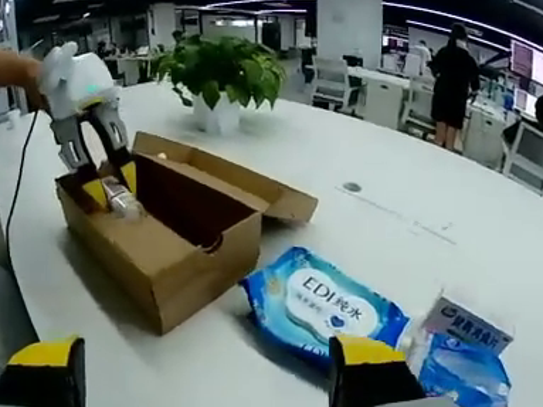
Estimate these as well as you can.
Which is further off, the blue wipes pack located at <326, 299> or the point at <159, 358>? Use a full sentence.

Between the blue wipes pack located at <326, 299> and the point at <159, 358>, the more distant from the lens is the blue wipes pack located at <326, 299>.

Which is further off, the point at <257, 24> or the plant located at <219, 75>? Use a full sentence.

Between the point at <257, 24> and the plant located at <219, 75>, the more distant from the lens is the point at <257, 24>.

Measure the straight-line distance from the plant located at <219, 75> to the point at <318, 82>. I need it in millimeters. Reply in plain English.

Straight-line distance, the plant located at <219, 75> to the point at <318, 82>: 2966 mm.

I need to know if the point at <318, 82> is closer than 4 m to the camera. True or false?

true

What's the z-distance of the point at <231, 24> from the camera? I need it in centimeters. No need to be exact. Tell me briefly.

The point at <231, 24> sits 555 cm from the camera.

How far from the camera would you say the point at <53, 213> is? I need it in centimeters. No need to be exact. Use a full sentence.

The distance from the camera to the point at <53, 213> is 45 cm.

